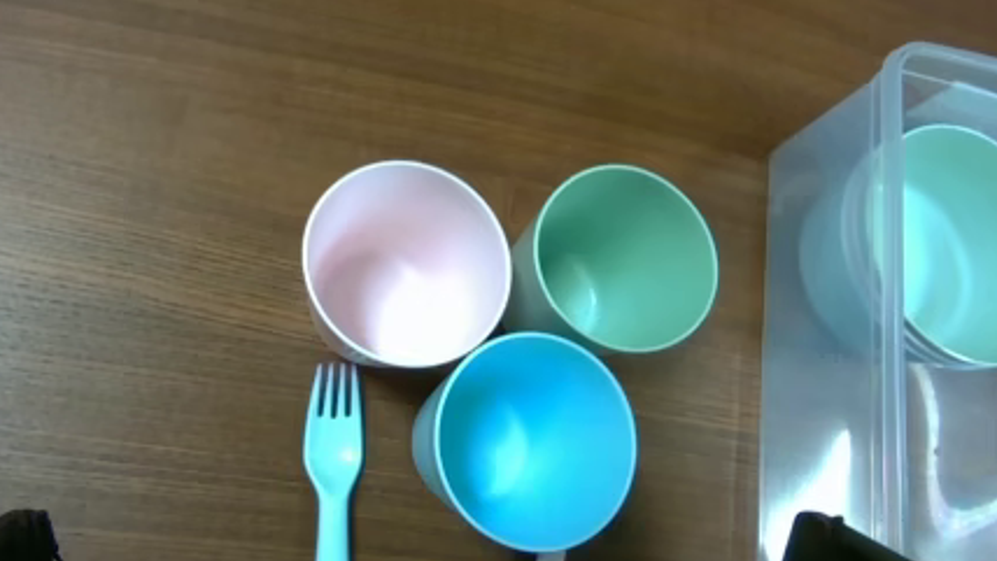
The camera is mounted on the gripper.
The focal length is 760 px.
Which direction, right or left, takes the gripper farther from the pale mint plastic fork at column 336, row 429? right
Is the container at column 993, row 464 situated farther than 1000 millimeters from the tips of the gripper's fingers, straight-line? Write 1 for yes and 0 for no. 0
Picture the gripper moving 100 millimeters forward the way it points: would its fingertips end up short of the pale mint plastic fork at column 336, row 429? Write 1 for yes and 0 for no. 1
